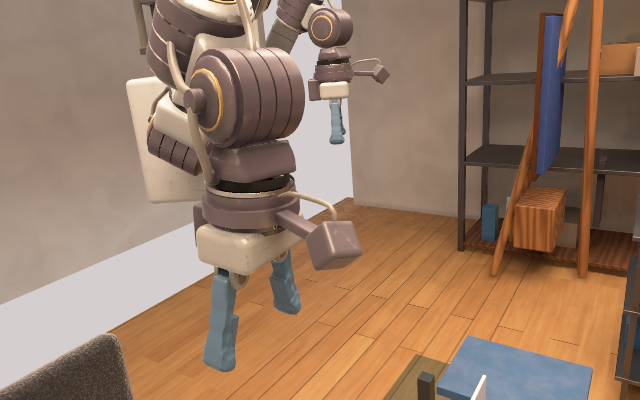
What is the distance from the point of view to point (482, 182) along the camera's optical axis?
4115mm

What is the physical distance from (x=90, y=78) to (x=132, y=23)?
65.3cm

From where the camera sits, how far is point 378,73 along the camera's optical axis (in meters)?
0.82

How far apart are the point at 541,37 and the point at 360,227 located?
2305 mm

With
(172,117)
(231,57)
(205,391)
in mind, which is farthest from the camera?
(205,391)

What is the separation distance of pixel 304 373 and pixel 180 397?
2.076 feet

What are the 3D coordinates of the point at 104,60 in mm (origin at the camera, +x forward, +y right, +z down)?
(3966, -1806, -1169)

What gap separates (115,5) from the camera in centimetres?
399.6

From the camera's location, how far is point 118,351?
0.97m

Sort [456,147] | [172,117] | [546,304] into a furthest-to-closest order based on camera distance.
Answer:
[456,147] → [546,304] → [172,117]

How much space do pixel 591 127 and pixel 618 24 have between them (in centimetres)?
104.0

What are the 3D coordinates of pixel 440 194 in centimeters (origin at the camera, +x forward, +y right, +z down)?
(450.0, 114.6, -5.2)

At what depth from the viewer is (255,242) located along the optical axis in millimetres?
315

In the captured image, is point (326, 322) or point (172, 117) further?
point (326, 322)

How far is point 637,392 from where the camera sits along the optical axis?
216.0 centimetres

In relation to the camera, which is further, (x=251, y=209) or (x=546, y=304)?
(x=546, y=304)

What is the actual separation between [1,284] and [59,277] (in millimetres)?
423

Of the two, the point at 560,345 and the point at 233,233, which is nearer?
the point at 233,233

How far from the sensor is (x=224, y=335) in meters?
0.33

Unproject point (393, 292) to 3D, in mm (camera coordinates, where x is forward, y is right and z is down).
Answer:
(3211, 499, 628)

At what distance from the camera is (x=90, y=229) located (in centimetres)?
402.0

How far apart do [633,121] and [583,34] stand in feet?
2.42

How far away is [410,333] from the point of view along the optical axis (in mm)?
2741
